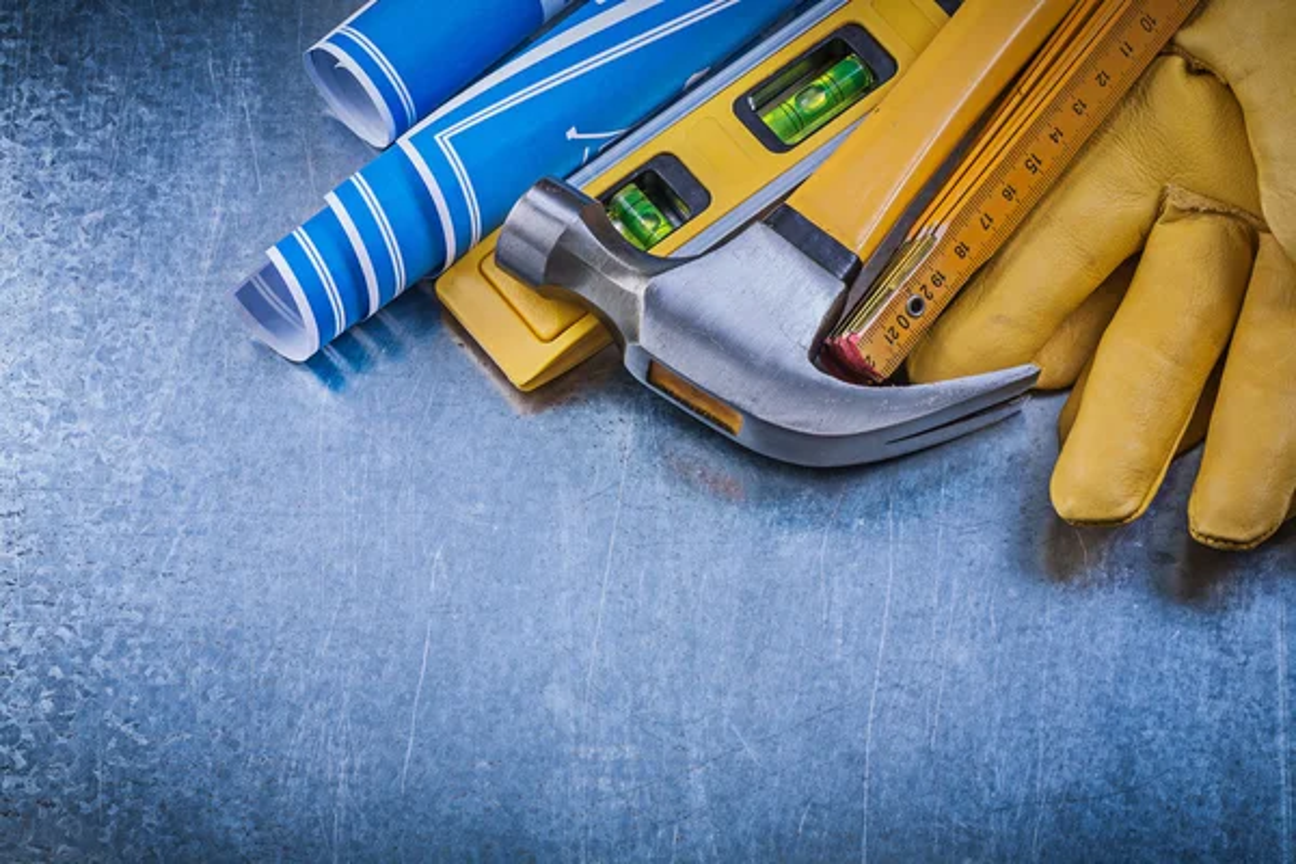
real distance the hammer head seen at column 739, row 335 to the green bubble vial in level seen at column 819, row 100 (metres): 0.082
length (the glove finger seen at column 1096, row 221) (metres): 0.114
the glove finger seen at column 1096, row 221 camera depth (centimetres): 66.3
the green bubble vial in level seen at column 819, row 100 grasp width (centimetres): 1.2
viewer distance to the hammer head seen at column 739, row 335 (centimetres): 65.3
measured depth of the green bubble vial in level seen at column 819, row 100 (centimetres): 69.3
